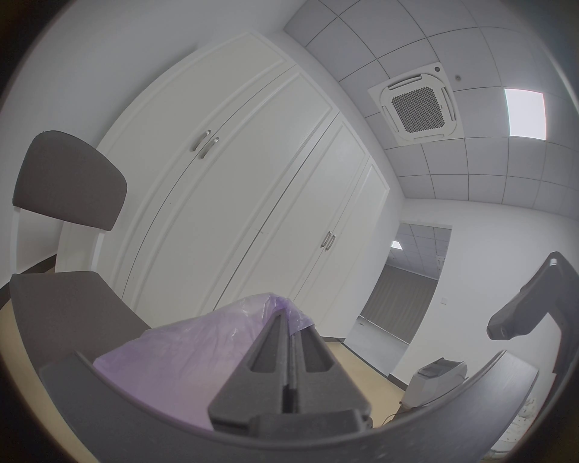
> Point [319, 238] is how far from the camera? Give it in inches.
34.9 inches
> At what distance from the camera does point [350, 245] appear? Give it in inches.
40.8 inches
> Can you tell me whether point [415, 284] or point [385, 166] is closer to the camera?
point [385, 166]
